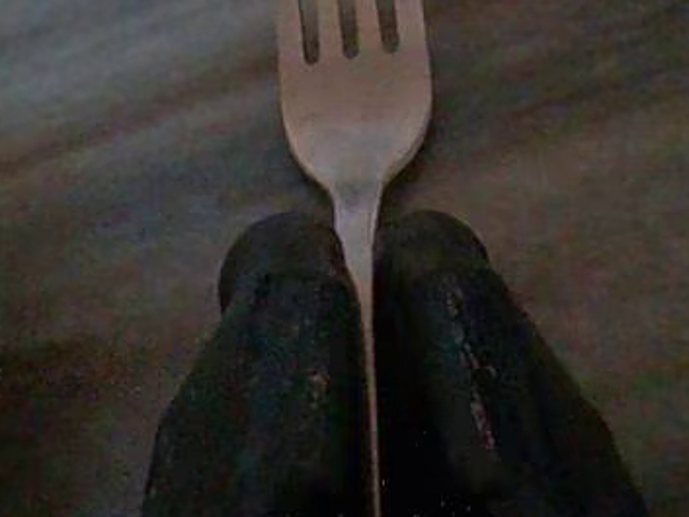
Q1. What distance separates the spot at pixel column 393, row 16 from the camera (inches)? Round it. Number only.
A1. 5

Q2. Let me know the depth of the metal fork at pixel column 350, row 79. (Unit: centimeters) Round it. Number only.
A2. 12

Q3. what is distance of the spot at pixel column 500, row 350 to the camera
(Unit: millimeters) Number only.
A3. 76

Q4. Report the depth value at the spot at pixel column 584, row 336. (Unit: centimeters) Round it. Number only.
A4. 9

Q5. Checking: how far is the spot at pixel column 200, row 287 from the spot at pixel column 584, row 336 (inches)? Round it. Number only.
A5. 2

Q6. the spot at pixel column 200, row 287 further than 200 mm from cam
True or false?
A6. False.

